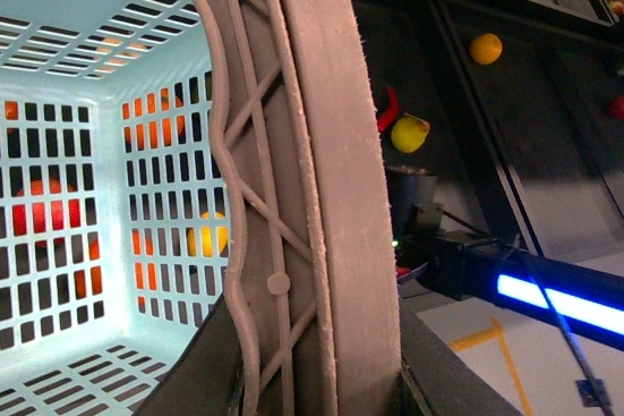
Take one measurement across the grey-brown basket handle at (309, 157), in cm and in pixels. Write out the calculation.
True size ≈ 2.6 cm
Endpoints: (218, 170), (380, 147)
Apparent size = sqrt((380 - 218)^2 + (170 - 147)^2) = 164 px
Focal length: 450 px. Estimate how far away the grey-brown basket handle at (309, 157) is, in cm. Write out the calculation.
Depth = focal length * true size / apparent size = 450 * 2.6 / 164 = 7.1 cm
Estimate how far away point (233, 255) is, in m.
0.072
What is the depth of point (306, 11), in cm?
7.2
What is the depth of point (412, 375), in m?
0.068
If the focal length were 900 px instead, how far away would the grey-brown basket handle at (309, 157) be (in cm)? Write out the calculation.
Depth = focal length * true size / apparent size = 900 * 2.6 / 164 = 14.3 cm
